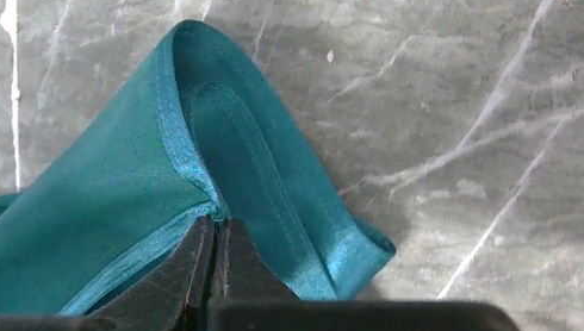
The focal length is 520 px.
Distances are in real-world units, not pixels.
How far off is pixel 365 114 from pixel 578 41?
63 mm

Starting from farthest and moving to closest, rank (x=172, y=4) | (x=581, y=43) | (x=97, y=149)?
(x=172, y=4), (x=97, y=149), (x=581, y=43)

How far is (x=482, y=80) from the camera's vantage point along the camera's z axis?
16.2 centimetres

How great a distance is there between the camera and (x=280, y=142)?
0.180 m

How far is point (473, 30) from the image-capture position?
160 mm

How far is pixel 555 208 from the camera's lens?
6.43 inches

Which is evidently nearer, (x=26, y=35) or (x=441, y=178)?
(x=441, y=178)

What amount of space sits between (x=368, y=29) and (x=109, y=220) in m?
0.108

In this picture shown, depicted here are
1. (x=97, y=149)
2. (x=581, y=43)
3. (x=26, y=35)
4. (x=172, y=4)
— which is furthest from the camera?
(x=26, y=35)

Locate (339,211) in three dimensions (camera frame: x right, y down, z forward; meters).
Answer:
(0.015, 0.016, 0.178)

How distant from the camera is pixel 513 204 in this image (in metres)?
0.167

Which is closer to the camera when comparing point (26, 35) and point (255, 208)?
point (255, 208)

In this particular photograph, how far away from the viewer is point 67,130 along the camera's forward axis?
0.224 m

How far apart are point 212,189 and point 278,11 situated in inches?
2.66

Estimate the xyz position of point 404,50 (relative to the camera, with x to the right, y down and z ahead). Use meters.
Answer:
(0.035, -0.036, 0.168)

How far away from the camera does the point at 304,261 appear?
0.581 ft

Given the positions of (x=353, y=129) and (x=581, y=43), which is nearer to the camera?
(x=581, y=43)

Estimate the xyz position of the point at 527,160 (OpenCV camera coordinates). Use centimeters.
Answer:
(7.0, -0.2, 16.3)

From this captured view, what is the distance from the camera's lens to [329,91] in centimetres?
17.9

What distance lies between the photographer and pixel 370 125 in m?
0.177

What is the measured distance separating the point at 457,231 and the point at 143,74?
11.5cm

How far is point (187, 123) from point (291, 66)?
0.043 meters
